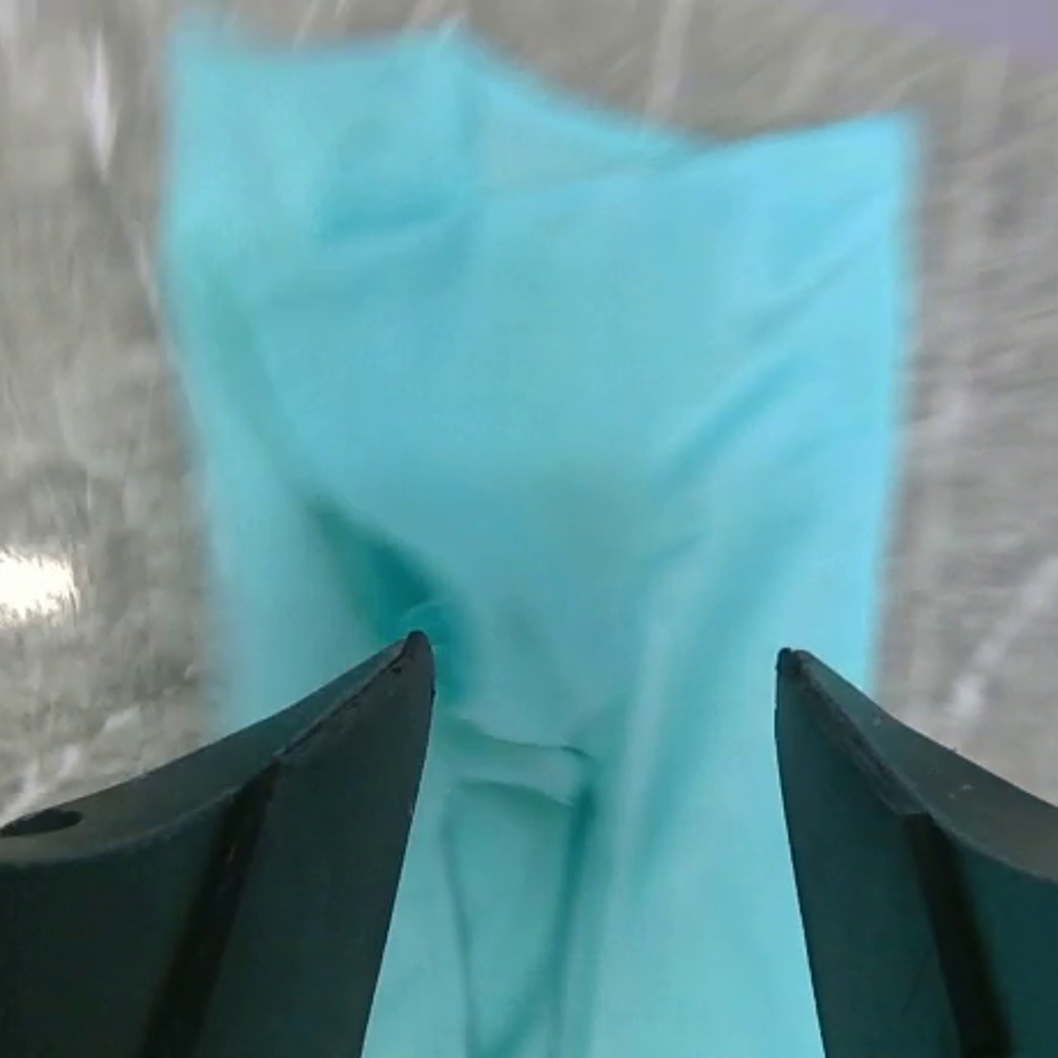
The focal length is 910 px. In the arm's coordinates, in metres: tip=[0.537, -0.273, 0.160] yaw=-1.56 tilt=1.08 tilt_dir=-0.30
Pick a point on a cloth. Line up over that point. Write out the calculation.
Cloth: pixel (545, 367)
Going straight down, the gripper lands at: (404, 661)
Offset right in the image ~ 0.038 m
Offset up in the image ~ 0.092 m
Image right, in the arm's axes = (cos(yaw), sin(yaw)) = (cos(-1.56), sin(-1.56)) = (0.011, -1.000)
Image up, in the arm's axes = (-sin(yaw), cos(yaw)) = (1.000, 0.011)
Move = offset right * image right + offset up * image up = 0.038 * (0.011, -1.000) + 0.092 * (1.000, 0.011) = (0.092, -0.037) m
Goal = tip + move = (0.537, -0.273) + (0.092, -0.037) = (0.629, -0.310) m
Distance to move = sqrt(0.092**2 + (-0.037)**2) = 0.099 m
Lined up already (within 0.02 m)? 0.099 >= 0.02, so no
